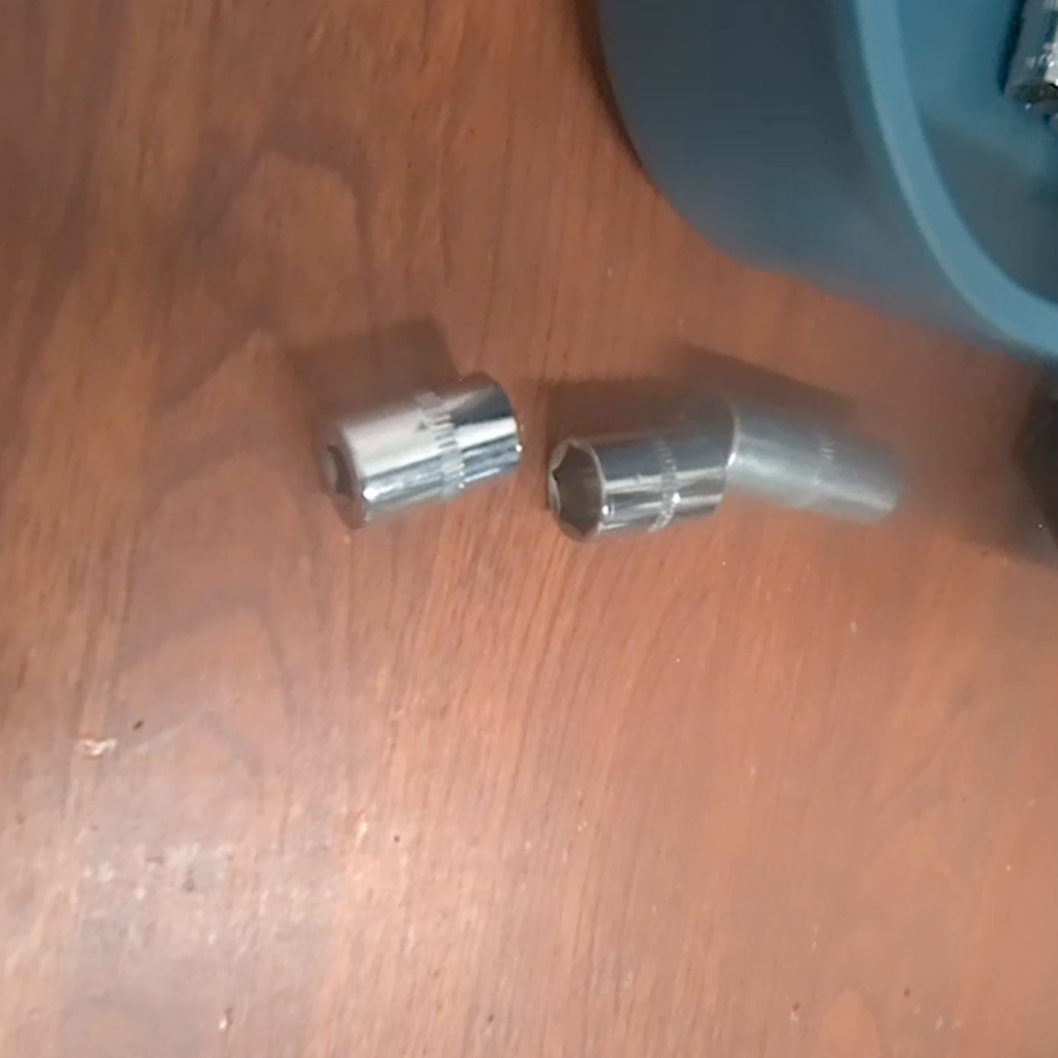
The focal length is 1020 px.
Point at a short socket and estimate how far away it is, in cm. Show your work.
Pixel: (405, 455)
Endpoints: (330, 482), (515, 419)
Size in the image = √((515 − 330)² + (482 − 419)²) = 195 px
Real size ≈ 2.7 cm
Distance from the camera = focal length × real size ÷ size in the image = 1020 × 2.7 ÷ 195 = 14.1 cm
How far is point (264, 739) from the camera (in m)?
0.151
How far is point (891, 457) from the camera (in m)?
0.205
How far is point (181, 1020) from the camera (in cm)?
15.1
